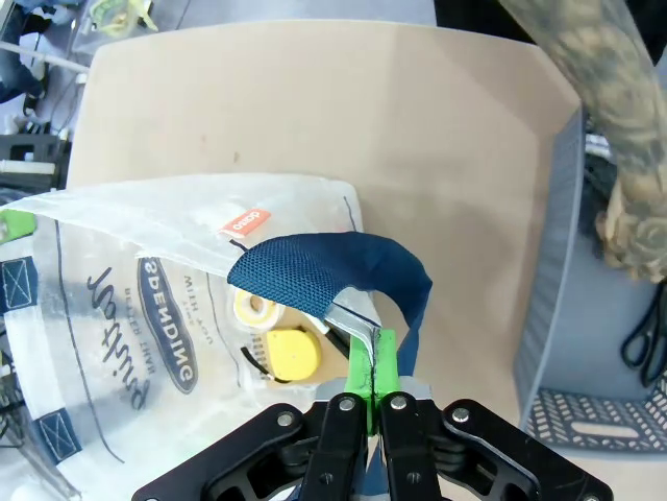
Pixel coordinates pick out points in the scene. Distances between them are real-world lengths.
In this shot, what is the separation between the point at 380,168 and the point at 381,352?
21.0 centimetres

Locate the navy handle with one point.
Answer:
(334,271)

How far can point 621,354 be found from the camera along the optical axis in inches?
9.06

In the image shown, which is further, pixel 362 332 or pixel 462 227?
pixel 462 227

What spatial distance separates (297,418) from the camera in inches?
3.75

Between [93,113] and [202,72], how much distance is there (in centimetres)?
19.3

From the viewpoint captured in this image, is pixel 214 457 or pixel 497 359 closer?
pixel 214 457

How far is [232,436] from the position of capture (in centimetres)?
8.9

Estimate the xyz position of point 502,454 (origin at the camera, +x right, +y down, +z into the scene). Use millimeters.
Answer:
(43, 47, 78)

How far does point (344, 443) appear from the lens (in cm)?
8.2

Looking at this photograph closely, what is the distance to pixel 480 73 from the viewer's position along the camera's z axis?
0.269m

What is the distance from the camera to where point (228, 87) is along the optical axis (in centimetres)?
34.7

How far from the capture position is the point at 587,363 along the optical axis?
0.241 meters

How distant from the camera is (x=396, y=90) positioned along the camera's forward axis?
0.966 ft

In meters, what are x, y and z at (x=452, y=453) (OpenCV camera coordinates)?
(0.034, 0.053, 0.092)

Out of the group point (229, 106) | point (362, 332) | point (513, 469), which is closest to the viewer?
point (513, 469)

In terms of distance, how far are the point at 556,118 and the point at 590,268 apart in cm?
12.1

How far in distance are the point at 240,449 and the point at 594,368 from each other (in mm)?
280
